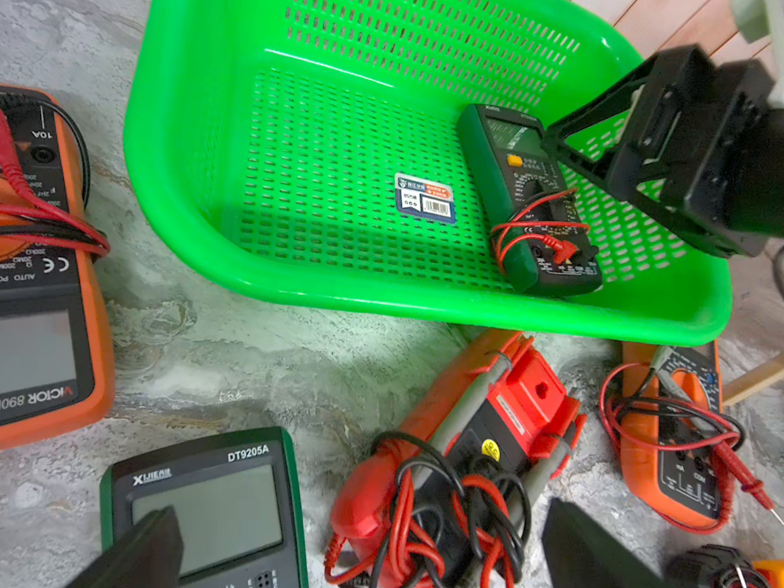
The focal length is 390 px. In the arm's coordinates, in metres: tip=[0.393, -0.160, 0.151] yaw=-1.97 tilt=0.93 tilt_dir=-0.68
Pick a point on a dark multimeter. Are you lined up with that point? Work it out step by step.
Dark multimeter: at (227, 478)
Where the gripper would land, going straight down: (282, 499)
Gap right in the image ≈ -0.027 m
Gap up in the image ≈ 0.008 m
Image right, in the arm's axes = (cos(yaw), sin(yaw)) = (cos(-1.97), sin(-1.97)) = (-0.389, -0.921)
Image up, in the arm's axes = (-sin(yaw), cos(yaw)) = (0.921, -0.389)
Move = gap right × image right + gap up × image up = -0.027 × (-0.389, -0.921) + 0.008 × (0.921, -0.389) = (0.018, 0.022) m
New position = tip + move = (0.393, -0.160) + (0.018, 0.022) = (0.411, -0.138) m
Distance to move = √(0.018² + 0.022²) = 0.028 m
Lined up (within 0.02 m)? 0.028 ≥ 0.02, so no
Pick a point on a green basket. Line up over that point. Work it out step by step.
Green basket: at (319, 56)
Where the gripper would land, going straight down: (282, 499)
Gap right in the image ≈ 0.006 m
Gap up in the image ≈ 0.302 m
Image right, in the arm's axes = (cos(yaw), sin(yaw)) = (cos(-1.97), sin(-1.97)) = (-0.389, -0.921)
Image up, in the arm's axes = (-sin(yaw), cos(yaw)) = (0.921, -0.389)
Move = gap right × image right + gap up × image up = 0.006 × (-0.389, -0.921) + 0.302 × (0.921, -0.389) = (0.276, -0.123) m
New position = tip + move = (0.393, -0.160) + (0.276, -0.123) = (0.669, -0.283) m
Distance to move = √(0.276² + (-0.123)²) = 0.302 m
Already lined up (within 0.02 m)? 0.302 ≥ 0.02, so no
